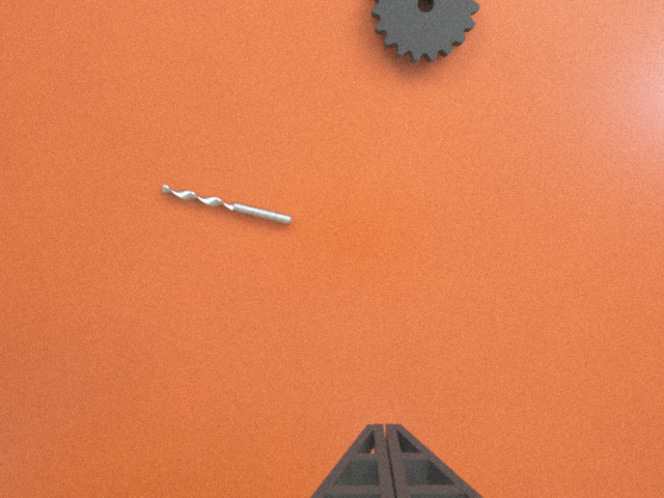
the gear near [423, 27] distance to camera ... 218 mm
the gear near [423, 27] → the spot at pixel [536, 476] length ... 231 mm
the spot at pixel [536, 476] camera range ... 273 mm
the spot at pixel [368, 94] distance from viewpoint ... 233 mm
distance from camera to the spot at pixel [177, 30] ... 230 mm
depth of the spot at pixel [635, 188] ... 240 mm
